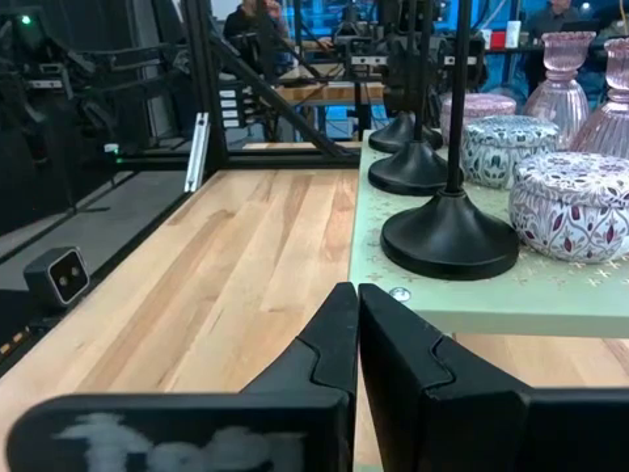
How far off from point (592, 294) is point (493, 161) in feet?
0.412

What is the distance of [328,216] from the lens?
590 millimetres

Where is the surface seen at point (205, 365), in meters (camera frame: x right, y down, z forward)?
(-0.089, 0.105, 0.348)

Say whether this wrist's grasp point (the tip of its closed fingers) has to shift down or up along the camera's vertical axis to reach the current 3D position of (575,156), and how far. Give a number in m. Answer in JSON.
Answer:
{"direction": "up", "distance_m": 0.058}

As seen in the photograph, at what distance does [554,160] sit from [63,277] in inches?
16.64

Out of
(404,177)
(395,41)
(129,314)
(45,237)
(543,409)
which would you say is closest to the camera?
(543,409)

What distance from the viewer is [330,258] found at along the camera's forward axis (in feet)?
1.605

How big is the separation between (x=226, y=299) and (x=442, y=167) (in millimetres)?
248

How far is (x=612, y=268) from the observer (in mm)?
193

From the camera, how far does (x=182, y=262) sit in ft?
1.640

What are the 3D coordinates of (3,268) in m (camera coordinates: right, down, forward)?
(-1.654, 0.171, 2.284)

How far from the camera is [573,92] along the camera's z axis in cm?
35.0

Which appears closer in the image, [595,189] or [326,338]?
[326,338]

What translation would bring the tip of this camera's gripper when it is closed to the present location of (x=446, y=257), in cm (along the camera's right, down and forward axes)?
(4.6, -0.8, 8.1)

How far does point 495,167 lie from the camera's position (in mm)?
279

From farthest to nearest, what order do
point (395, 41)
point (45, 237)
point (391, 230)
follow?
point (45, 237) > point (395, 41) > point (391, 230)

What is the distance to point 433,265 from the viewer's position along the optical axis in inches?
7.54

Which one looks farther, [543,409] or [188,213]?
[188,213]

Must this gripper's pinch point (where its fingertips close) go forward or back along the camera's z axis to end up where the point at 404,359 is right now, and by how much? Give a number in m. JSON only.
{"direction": "back", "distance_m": 0.040}

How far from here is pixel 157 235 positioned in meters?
0.568

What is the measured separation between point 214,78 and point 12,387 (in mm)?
565

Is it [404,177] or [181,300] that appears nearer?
[404,177]

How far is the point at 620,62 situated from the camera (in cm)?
25.1

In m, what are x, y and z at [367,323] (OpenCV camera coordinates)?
(0.011, 0.018, 0.089)

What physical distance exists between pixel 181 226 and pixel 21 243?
2.495 meters

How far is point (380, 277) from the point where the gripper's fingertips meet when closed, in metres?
0.091

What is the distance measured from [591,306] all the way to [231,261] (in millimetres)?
388
